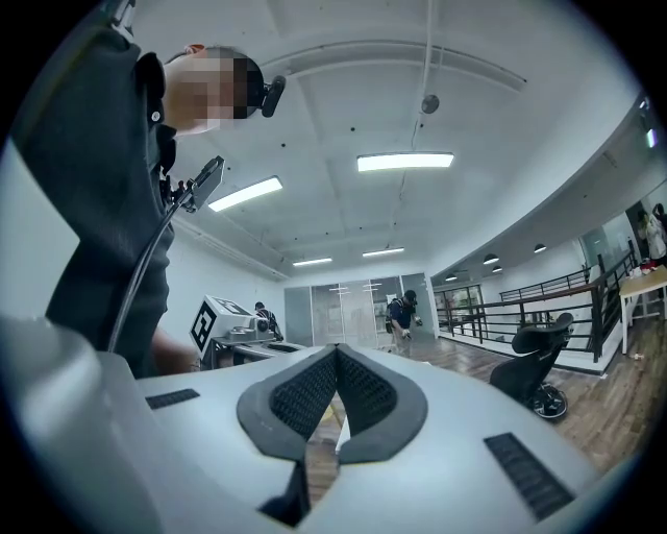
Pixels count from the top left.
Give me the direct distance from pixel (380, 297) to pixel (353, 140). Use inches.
The real-world distance between pixel (380, 297) and pixel (353, 140) is approximately 167.0 in.

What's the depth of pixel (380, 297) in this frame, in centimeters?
The depth of pixel (380, 297) is 486.0 cm.

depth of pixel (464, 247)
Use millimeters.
Pixel (464, 247) is at a depth of 3085 mm.

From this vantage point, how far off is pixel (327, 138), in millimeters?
Pixel (327, 138) sits 2006 mm from the camera.

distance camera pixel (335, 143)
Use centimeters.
Relative to the camera, pixel (335, 143) sits at a depth of 210.5 cm.

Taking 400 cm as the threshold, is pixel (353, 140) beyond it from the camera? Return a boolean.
false

